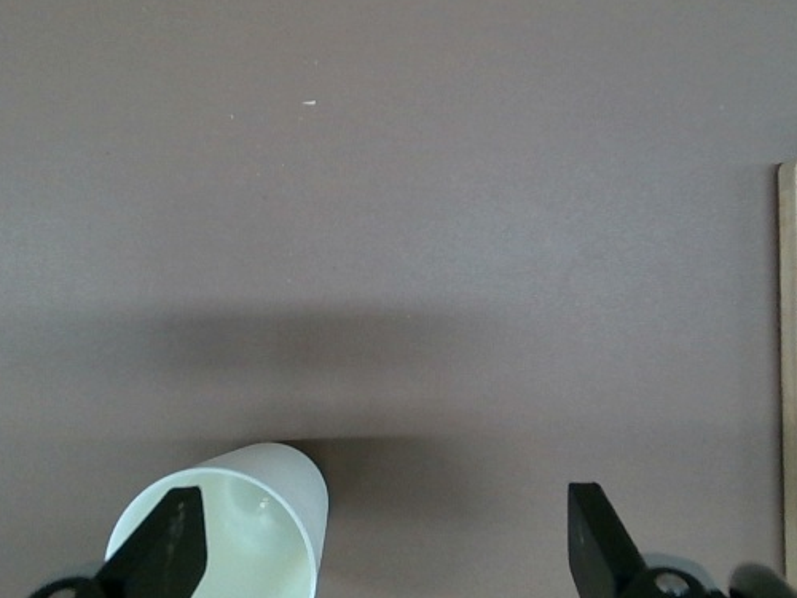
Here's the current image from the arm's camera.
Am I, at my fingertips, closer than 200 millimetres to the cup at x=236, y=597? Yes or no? Yes.
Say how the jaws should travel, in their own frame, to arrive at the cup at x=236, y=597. Left by 69 millimetres / down by 91 millimetres / forward by 87 millimetres.
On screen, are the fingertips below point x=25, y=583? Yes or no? No.
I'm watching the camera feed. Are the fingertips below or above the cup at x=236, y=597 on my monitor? Above.
